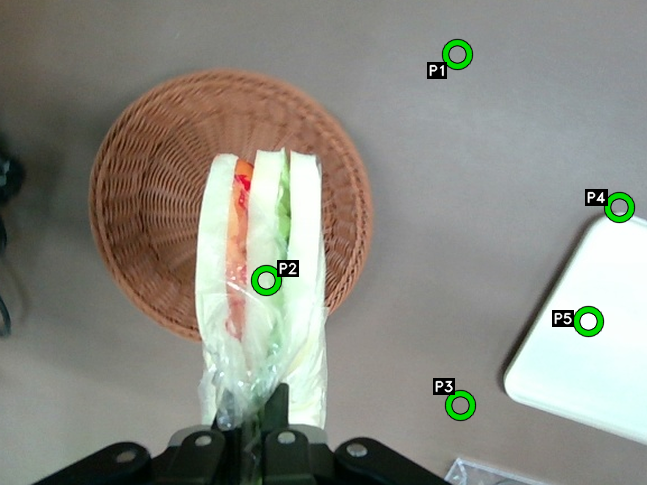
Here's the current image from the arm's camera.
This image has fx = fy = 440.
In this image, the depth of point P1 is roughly 46 cm.
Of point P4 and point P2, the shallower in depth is point P2.
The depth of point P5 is 54 cm.
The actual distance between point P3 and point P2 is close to 51 cm.
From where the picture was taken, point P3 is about 58 cm away.
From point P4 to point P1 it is 26 cm.
